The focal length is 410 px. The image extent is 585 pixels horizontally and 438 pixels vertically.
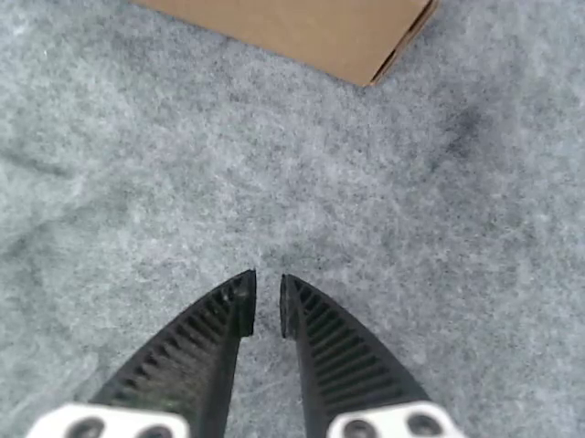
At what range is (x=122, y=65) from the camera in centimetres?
14.2

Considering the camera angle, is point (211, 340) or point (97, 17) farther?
point (97, 17)

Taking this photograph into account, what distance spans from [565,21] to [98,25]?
0.176 m

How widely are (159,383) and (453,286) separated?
0.107m

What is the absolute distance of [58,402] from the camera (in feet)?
0.416

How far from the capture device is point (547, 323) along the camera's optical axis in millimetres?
152

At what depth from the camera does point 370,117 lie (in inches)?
5.94

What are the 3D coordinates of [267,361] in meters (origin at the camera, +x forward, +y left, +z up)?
(0.140, 0.011, -0.048)

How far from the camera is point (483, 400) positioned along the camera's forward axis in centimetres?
14.8

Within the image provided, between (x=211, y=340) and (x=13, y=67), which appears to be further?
(x=13, y=67)

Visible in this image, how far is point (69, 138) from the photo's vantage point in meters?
0.136

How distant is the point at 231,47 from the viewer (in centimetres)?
14.7

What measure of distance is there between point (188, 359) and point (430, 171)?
0.349ft

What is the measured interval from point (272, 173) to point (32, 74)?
0.086 m

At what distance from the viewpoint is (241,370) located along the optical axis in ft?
0.454

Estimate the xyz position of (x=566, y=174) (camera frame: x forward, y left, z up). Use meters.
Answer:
(0.158, -0.101, 0.017)

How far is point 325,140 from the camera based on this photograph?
0.149 m

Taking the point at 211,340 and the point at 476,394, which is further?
the point at 476,394

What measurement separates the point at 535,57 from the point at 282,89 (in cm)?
9.9

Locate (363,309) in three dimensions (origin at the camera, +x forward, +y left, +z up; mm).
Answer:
(145, -22, -32)
